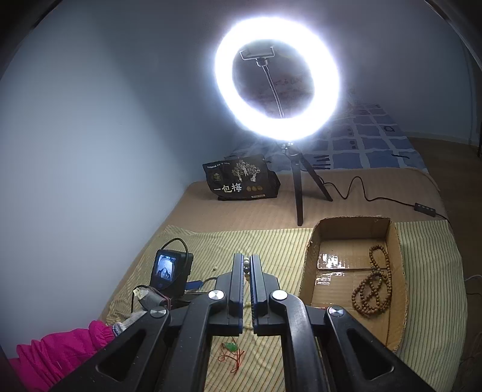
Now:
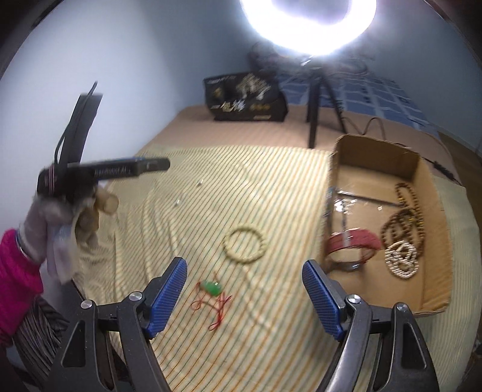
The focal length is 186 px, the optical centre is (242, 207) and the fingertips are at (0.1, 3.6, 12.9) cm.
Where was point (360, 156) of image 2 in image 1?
[336, 230]
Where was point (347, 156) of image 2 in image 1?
[326, 233]
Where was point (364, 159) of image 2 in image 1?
[341, 233]
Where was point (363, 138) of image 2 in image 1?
[337, 218]
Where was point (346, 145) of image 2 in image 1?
[324, 226]
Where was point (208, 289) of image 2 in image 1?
[228, 348]
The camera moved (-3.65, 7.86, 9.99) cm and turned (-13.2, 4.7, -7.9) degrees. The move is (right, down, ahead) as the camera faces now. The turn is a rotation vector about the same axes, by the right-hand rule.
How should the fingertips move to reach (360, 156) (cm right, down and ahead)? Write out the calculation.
Match in image 1: (336, 230)
Lens distortion: too large to triangulate
Estimated depth ≈ 25.7 cm
Right of the camera ≈ 19.8 cm
Down from the camera ≈ -8.5 cm
From the fingertips = (right, down, depth) − fingertips = (19.8, -8.5, 25.7) − (0.1, 3.6, 12.9) = (19.7, -12.1, 12.8) cm
Between the fingers? no
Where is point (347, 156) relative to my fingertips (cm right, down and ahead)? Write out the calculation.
Match in image 1: (326, 233)
Lens distortion: too large to triangulate
Estimated depth ≈ 26.8 cm
Right of the camera ≈ 17.6 cm
Down from the camera ≈ -8.5 cm
From the fingertips = (right, down, depth) − fingertips = (17.6, -8.5, 26.8) − (0.1, 3.6, 12.9) = (17.5, -12.1, 13.9) cm
Between the fingers? no
